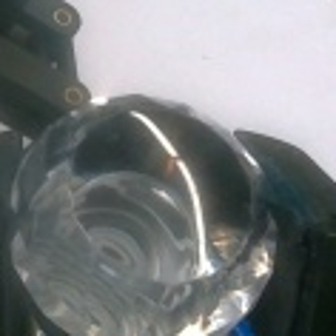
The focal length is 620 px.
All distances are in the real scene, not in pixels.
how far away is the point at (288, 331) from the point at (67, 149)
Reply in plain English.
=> It comes to 39 millimetres.
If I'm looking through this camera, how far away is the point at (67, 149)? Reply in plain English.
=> 88 millimetres or so.
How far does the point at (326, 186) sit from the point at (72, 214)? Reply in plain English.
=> roughly 36 millimetres
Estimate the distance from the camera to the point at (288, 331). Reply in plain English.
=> I'd say 86 millimetres.
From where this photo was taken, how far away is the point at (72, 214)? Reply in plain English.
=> Somewhere near 83 millimetres.
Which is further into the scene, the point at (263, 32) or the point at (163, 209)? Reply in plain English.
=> The point at (263, 32) is the more distant one.
